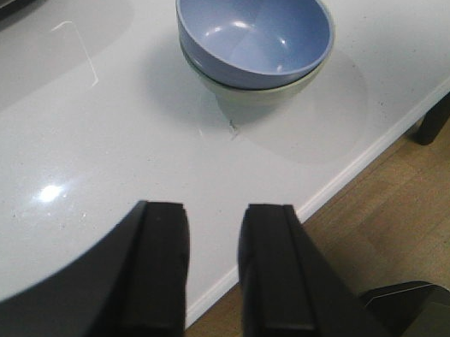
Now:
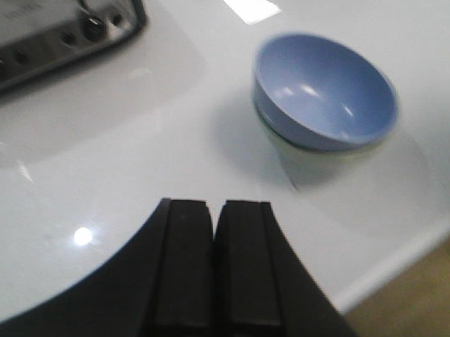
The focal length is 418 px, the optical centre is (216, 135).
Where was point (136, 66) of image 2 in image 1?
[56, 19]
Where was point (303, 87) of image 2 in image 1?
[234, 23]
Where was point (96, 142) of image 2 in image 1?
[23, 109]
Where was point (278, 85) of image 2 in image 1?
[206, 26]
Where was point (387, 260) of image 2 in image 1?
[331, 187]
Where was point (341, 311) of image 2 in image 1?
hidden
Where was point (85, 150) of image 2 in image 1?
[14, 120]
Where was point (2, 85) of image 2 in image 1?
out of view
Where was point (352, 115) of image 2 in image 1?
[287, 46]
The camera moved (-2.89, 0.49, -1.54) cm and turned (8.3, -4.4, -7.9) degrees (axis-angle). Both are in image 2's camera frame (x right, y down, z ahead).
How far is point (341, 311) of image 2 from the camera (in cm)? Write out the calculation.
Same point in image 1: hidden, so can't triangulate
Depth ≈ 34.4 cm
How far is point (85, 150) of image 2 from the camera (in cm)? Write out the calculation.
Same point in image 1: (14, 120)
Lens distortion: small
Corrected for the turn = (14, 120) rotated by (-8.3, 4.4, 7.9) degrees = (52, 155)
Disparity in x = 52 − 85 = -33 px
Pixels from centre = 52 − 216 = -164 px
Depth = (focal length × move right − pixels from centre × move ahead) ÷ disparity = (418 × (-2.89) − (-164) × (-1.54)) ÷ (-33) = (-1208.02 − 252.56) ÷ (-33) = -1460.58 ÷ (-33) = 44.3 cm
